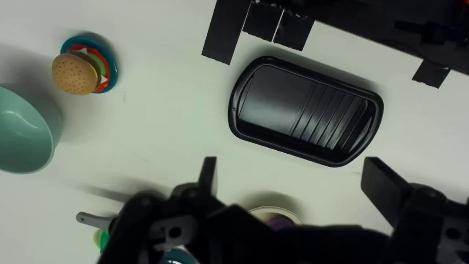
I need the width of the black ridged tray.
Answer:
15.4 cm
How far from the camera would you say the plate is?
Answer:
56.9 cm
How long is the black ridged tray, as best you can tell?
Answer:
25.9 cm
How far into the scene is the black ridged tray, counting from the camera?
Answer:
47.8 cm
